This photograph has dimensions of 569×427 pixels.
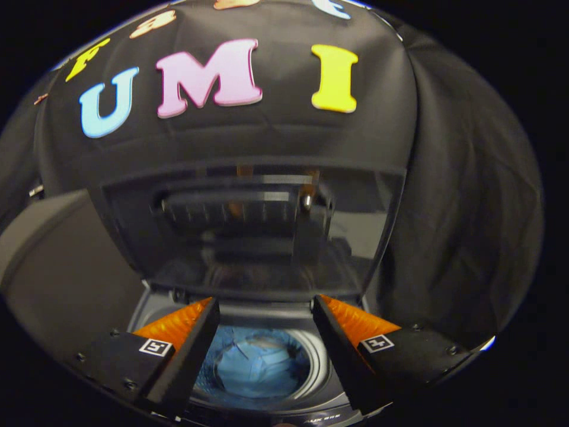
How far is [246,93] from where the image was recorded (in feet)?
1.62

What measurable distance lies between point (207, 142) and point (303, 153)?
337 mm

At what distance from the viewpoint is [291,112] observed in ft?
1.82

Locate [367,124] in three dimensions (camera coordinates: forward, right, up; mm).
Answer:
(606, 325, 387)

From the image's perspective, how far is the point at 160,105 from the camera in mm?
449

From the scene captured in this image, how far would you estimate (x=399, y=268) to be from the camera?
0.71m

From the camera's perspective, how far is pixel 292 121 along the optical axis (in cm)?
57.5

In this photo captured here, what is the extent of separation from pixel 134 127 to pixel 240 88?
1.386ft

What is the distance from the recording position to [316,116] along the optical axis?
0.57 m

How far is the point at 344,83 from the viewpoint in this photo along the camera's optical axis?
50.4cm

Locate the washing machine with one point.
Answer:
[321,362]

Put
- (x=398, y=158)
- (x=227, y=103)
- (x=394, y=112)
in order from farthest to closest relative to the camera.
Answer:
(x=398, y=158), (x=394, y=112), (x=227, y=103)

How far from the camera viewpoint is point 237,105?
51.4 cm

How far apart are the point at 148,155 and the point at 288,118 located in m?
0.53

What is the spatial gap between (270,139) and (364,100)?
411 millimetres

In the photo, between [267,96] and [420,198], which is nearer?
[267,96]

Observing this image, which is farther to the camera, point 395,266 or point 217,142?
point 395,266

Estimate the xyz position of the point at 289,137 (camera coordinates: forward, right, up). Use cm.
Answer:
(60.6, 2.2, 29.8)
